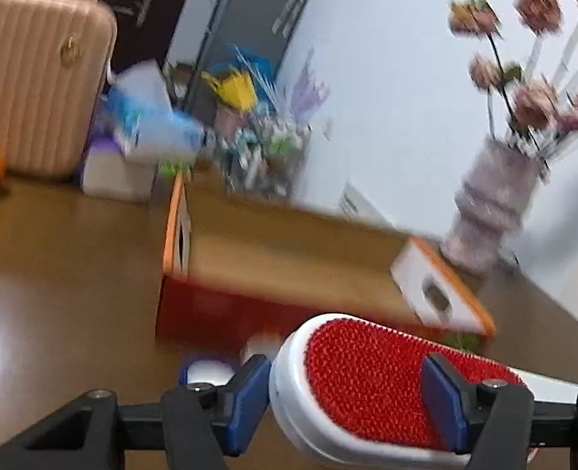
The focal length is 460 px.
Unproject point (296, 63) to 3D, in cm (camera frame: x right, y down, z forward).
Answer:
(2.3, -105.3, 272.0)

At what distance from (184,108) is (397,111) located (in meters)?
2.05

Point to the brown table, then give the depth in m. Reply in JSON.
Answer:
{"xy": [12, 285], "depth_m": 0.357}

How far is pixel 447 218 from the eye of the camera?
48.05 inches

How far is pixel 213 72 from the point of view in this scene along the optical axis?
2874mm

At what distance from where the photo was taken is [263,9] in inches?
111.77

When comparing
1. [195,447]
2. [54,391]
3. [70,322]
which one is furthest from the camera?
[70,322]

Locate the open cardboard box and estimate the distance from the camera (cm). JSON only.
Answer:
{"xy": [284, 254], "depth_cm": 58.9}

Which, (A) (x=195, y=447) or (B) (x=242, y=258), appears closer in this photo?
(A) (x=195, y=447)

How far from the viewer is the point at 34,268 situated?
39.1 centimetres

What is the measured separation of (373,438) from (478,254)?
73.1 centimetres

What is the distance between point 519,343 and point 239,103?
232.1cm

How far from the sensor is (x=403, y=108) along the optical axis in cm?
152.4

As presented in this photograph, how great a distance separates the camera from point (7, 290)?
1.146ft

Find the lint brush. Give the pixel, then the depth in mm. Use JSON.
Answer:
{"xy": [371, 387], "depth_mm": 133}

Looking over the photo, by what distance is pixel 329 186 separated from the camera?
6.433 feet

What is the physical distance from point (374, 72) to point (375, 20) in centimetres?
29.4

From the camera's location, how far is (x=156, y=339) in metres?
0.36

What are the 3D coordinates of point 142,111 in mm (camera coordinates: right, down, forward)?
(-185, -153, 545)

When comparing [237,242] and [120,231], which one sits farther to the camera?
[237,242]
